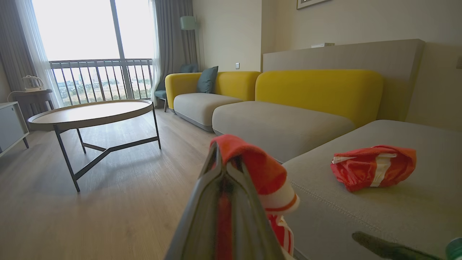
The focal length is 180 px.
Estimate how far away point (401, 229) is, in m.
0.371
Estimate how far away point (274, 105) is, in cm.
155.0
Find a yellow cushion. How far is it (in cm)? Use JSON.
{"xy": [340, 92], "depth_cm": 124.1}
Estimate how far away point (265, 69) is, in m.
2.124
